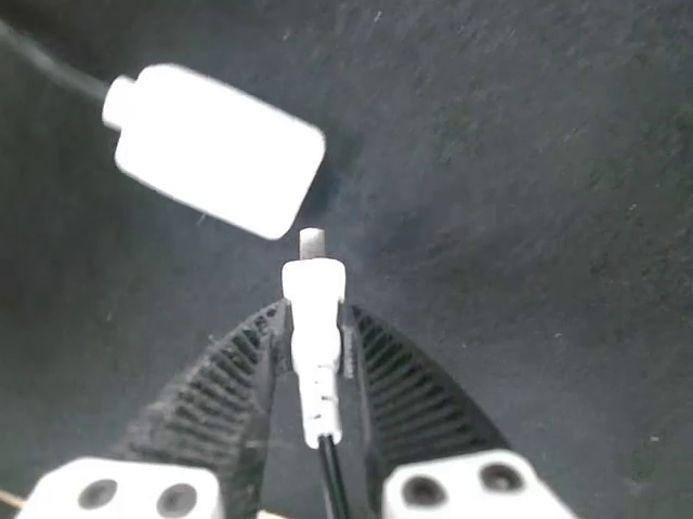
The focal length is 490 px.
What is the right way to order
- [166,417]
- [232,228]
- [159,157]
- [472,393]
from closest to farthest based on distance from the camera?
1. [166,417]
2. [159,157]
3. [232,228]
4. [472,393]

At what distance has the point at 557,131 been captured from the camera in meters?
0.14

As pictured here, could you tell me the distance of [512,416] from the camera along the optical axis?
0.18 m

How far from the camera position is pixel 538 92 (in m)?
0.14

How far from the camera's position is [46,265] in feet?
0.52

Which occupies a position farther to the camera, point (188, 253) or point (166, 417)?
point (188, 253)

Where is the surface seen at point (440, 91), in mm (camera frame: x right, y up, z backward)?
(28, 46, -140)

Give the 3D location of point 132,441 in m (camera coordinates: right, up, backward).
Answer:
(-0.035, -0.032, -0.084)

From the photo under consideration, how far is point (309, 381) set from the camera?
120 millimetres

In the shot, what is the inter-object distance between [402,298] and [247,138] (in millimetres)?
72

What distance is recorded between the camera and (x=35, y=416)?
0.585ft

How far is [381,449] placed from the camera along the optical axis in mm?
84

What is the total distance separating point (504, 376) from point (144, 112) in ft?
0.46

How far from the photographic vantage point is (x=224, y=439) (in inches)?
3.35

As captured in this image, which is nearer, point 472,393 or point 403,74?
point 403,74

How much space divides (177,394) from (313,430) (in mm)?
35

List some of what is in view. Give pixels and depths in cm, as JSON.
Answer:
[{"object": "small white two-prong plug", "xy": [314, 283], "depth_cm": 12.6}, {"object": "white outlet socket", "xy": [217, 152], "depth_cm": 12.6}]

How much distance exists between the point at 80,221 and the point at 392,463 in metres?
0.12
